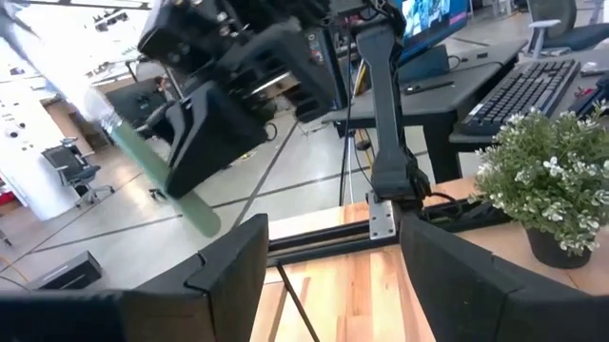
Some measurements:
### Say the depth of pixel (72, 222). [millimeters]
Approx. 4602 mm.

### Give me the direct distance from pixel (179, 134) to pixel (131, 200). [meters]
Approx. 5.095 m.

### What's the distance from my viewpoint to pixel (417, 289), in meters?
Approx. 0.093 m.

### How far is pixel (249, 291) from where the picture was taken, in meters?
Approx. 0.083 m.

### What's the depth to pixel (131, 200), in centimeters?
Approx. 462.3 cm.

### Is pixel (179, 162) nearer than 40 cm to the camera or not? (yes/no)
Yes.

